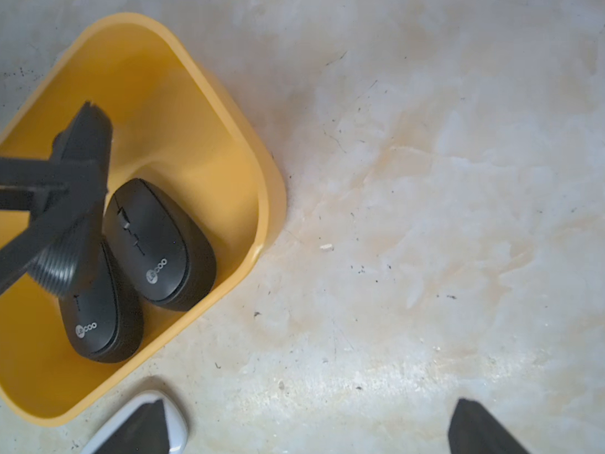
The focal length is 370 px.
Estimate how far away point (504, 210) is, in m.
0.217
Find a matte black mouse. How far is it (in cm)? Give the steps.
Position in the image: (158, 245)
Endpoints: (124, 272), (191, 219)
Span in pixels = √((191 − 124)² + (272 − 219)²) = 85 px
Actual span ≈ 5.6 cm
Distance from the camera = focal length × actual span / span in pixels = 370 × 5.6 / 85 = 24.4 cm
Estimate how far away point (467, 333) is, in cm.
22.7
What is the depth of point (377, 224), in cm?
23.7
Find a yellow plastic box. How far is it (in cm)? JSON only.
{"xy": [188, 144], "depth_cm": 27.0}
